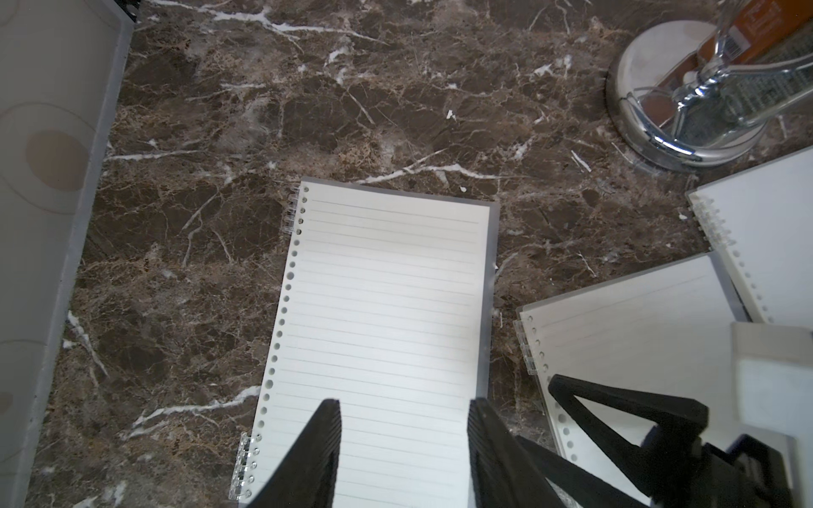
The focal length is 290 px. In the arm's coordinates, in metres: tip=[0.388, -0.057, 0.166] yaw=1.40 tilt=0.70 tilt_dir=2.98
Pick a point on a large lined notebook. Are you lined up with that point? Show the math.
Large lined notebook: pixel (382, 330)
Spot straight below the gripper: (404, 360)
Offset right in the image ≈ -0.019 m
Offset up in the image ≈ 0.023 m
Image right, in the arm's axes = (cos(yaw), sin(yaw)) = (cos(1.40), sin(1.40)) = (0.170, 0.985)
Image up, in the arm's axes = (-sin(yaw), cos(yaw)) = (-0.985, 0.170)
Move = offset right × image right + offset up × image up = -0.019 × (0.170, 0.985) + 0.023 × (-0.985, 0.170) = (-0.026, -0.015) m
New position = tip + move = (0.388, -0.057) + (-0.026, -0.015) = (0.362, -0.072) m
Length of the move = √((-0.026)² + (-0.015)²) = 0.030 m
Lined up (within 0.02 m)? 0.030 ≥ 0.02, so no
